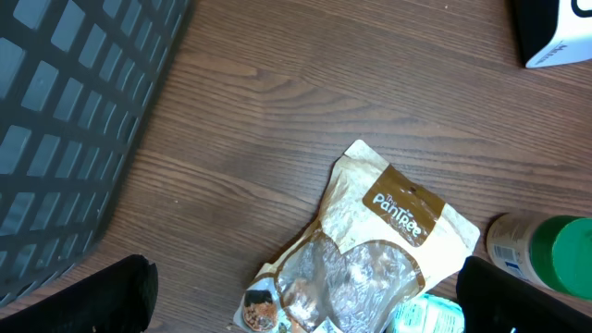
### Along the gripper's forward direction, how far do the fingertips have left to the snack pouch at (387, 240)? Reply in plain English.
About 15.3 cm, forward only.

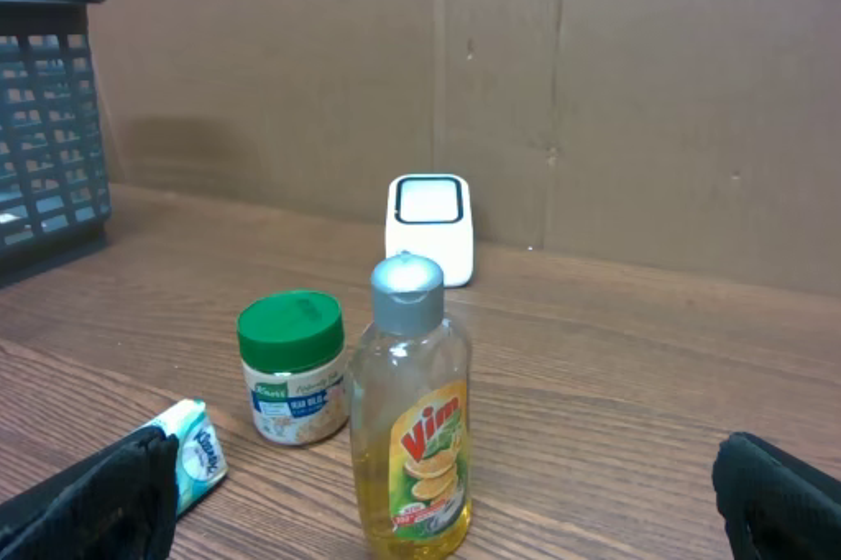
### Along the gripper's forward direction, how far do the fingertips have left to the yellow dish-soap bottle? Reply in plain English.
About 11.7 cm, forward only.

